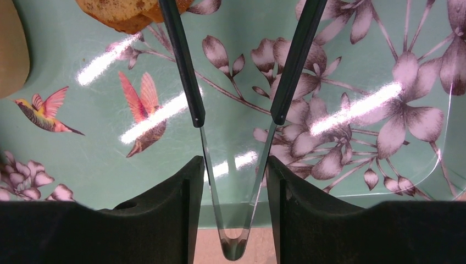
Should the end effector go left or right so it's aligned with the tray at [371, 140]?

Right.

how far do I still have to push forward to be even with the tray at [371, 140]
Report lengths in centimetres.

1.4 cm.

